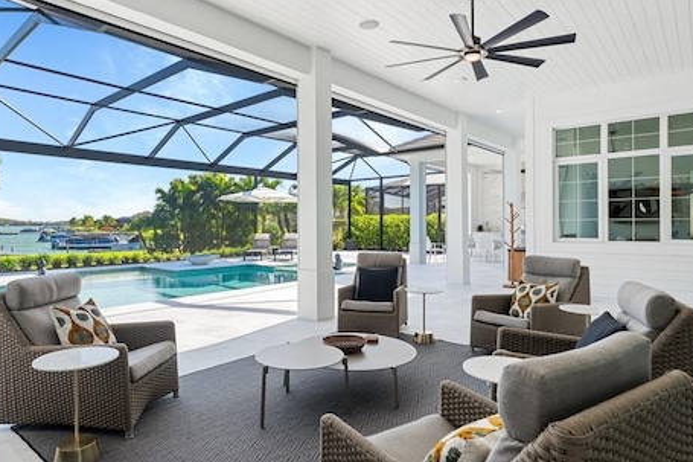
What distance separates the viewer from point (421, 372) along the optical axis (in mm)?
3872

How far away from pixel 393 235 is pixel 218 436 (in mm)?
14629

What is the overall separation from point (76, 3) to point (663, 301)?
467cm

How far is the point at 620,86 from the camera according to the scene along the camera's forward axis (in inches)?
295

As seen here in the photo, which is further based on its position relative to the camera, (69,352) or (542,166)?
(542,166)

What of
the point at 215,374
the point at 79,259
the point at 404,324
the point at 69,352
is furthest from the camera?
the point at 79,259

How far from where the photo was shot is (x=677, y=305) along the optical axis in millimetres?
2349

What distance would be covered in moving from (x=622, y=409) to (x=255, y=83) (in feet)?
20.2

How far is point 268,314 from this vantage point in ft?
20.1

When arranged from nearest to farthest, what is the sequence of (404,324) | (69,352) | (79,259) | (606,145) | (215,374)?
(69,352) → (215,374) → (404,324) → (606,145) → (79,259)

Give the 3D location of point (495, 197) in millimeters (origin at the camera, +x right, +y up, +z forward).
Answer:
(5308, 1206, 16629)

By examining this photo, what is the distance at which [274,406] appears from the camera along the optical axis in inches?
124

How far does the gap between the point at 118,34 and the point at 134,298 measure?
525cm

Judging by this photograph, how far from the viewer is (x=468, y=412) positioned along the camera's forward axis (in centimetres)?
194

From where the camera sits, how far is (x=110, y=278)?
11.1 metres

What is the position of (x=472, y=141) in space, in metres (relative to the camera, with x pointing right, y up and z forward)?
(2.65, 1.90, 9.77)

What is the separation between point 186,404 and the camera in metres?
3.17

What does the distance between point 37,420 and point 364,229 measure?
1450 cm

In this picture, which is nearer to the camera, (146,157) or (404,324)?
(404,324)

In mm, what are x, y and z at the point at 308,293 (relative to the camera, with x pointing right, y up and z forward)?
(-493, -788, 5774)

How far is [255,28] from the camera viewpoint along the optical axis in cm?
495

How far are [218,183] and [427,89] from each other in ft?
27.9

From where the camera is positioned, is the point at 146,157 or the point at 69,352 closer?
the point at 69,352
